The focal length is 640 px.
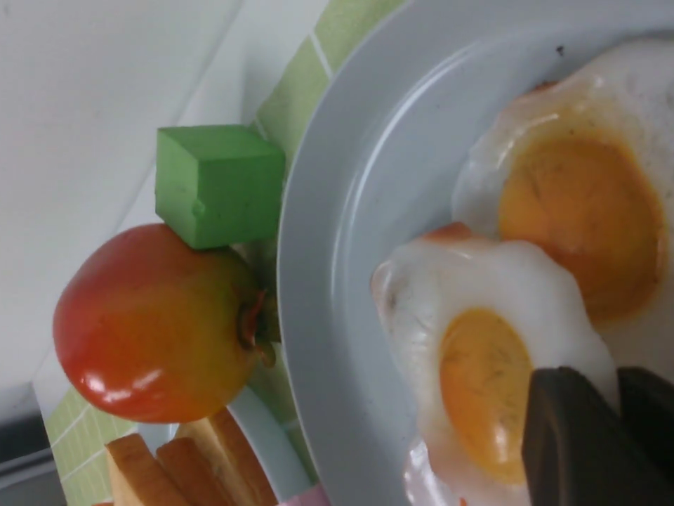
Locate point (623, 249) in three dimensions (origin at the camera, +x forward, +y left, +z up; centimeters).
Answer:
(12.3, -5.5, 0.1)

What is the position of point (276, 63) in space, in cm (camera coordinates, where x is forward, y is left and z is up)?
(22.6, 2.1, 6.7)

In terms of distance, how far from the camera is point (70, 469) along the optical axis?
66.9cm

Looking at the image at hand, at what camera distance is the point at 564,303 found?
0.118 m

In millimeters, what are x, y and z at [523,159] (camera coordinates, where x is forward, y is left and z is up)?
(139, -41, 20)

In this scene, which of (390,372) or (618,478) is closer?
(618,478)

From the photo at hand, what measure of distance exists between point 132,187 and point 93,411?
0.886 ft

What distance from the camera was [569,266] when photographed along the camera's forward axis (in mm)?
128

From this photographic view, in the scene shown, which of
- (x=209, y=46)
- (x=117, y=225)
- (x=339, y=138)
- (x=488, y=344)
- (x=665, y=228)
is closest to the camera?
(x=665, y=228)

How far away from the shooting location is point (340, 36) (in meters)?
0.198

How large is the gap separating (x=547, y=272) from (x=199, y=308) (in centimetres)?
13.3

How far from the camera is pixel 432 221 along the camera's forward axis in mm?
174

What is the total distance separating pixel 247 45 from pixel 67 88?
2.85 inches

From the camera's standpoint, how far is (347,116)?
0.588 ft

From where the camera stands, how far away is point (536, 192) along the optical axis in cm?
13.4

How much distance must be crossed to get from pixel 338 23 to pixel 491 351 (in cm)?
11.4

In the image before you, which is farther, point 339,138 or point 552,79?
point 339,138

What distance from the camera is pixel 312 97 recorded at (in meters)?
0.216

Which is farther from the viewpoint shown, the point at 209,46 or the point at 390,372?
the point at 209,46

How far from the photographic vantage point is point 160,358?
0.217m

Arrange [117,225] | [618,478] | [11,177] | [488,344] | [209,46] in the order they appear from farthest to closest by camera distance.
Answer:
[117,225]
[11,177]
[209,46]
[488,344]
[618,478]

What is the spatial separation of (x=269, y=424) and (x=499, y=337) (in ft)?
0.500

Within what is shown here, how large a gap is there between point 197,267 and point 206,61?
0.297 feet
